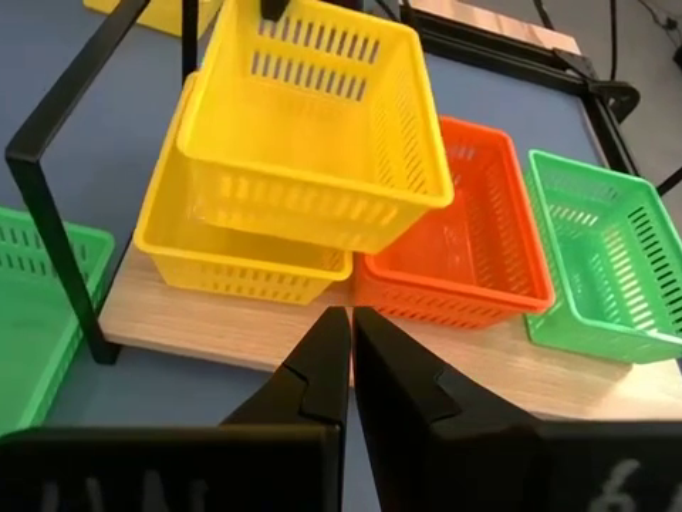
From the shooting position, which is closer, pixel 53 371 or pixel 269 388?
pixel 269 388

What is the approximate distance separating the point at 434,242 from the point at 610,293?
154 millimetres

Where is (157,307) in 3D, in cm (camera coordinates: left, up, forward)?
(10.5, -3.0, 26.0)

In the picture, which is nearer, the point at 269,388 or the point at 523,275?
the point at 269,388

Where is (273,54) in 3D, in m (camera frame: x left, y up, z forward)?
(0.041, 0.121, 0.277)

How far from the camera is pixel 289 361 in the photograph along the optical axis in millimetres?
77

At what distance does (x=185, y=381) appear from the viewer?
0.923 feet

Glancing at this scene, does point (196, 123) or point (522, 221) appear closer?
point (196, 123)

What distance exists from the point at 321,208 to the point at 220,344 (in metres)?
0.111

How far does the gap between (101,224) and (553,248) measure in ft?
1.026

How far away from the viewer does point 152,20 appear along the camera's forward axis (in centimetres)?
47.6

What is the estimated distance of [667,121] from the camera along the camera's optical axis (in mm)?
2613

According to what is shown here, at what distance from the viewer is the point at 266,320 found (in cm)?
27.4

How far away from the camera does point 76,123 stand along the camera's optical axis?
1.241 ft

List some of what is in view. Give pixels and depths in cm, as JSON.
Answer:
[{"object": "orange basket", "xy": [458, 243], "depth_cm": 34.7}, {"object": "shelf", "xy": [219, 346], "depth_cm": 25.7}, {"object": "green basket", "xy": [615, 270], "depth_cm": 38.2}]

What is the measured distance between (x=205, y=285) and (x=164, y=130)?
205 mm

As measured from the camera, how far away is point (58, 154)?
35.5 cm

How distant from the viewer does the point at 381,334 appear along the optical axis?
8.9cm
